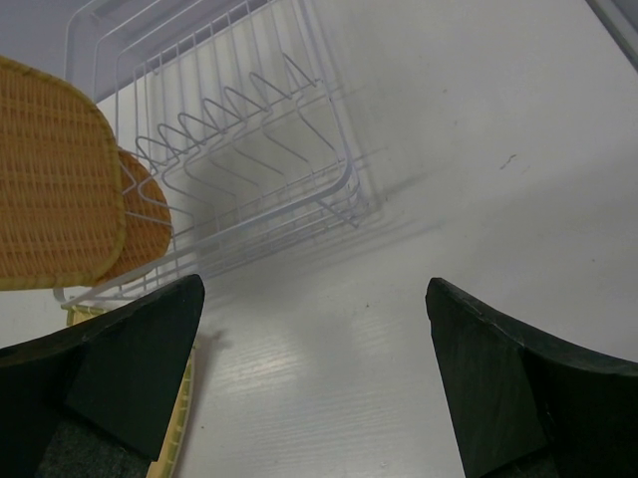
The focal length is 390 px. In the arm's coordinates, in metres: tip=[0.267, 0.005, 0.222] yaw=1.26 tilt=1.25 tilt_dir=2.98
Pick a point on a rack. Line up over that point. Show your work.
Rack: pixel (231, 115)
Spot straight below the gripper: (425, 335)
Error right in the picture ≈ -0.217 m
Error up in the picture ≈ 0.277 m
Picture right, in the arm's axes = (cos(yaw), sin(yaw)) = (cos(1.26), sin(1.26)) = (0.306, 0.952)
Picture up, in the arm's axes = (-sin(yaw), cos(yaw)) = (-0.952, 0.306)
Move = error right * picture right + error up * picture up = -0.217 * (0.306, 0.952) + 0.277 * (-0.952, 0.306) = (-0.330, -0.122) m
Goal = tip + move = (0.267, 0.005) + (-0.330, -0.122) = (-0.063, -0.117) m
Distance to move = sqrt((-0.330)^2 + (-0.122)^2) = 0.352 m
Already lined up (within 0.02 m)? 0.352 >= 0.02, so no
